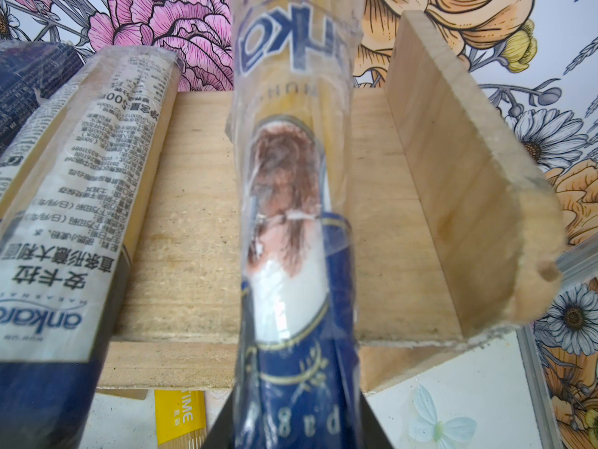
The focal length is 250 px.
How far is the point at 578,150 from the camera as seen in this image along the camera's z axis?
1.152ft

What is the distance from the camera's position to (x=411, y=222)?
14.5 cm

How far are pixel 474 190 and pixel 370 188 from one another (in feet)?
0.20

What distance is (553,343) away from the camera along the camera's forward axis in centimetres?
50.8

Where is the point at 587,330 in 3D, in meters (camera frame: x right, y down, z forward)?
(0.522, 0.180, 0.452)

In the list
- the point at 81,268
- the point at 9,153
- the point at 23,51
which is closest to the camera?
the point at 81,268

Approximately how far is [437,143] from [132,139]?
17.5 centimetres

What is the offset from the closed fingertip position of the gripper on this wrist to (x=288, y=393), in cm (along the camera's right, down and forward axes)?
(0.0, -2.4, -4.4)

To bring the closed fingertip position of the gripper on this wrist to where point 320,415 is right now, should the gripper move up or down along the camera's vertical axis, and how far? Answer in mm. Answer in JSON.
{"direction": "up", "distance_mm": 20}

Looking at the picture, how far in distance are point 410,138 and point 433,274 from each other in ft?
0.29

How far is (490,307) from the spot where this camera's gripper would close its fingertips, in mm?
80

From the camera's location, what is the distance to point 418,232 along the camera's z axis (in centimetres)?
14.1

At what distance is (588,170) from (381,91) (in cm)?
36.9

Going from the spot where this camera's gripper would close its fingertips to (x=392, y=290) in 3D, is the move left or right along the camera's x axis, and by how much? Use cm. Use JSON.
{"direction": "right", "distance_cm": 4.8}

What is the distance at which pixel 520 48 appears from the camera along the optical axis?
291 mm

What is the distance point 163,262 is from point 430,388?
53.4cm

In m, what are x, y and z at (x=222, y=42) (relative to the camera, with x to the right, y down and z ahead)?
(-0.106, -0.234, 0.359)

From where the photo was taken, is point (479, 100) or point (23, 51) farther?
point (23, 51)

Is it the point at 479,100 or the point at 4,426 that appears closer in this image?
the point at 4,426

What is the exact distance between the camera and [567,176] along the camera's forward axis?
0.38 metres

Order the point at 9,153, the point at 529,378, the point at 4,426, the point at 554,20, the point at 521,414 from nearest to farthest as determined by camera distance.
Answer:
the point at 4,426
the point at 9,153
the point at 554,20
the point at 521,414
the point at 529,378

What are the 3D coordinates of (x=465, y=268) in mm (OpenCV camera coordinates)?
(73, 19, 111)

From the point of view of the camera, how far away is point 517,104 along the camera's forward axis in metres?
0.33

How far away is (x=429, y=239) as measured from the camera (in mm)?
138

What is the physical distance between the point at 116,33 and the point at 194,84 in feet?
0.39

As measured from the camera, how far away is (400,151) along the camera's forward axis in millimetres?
180

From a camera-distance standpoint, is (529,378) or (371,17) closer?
(371,17)
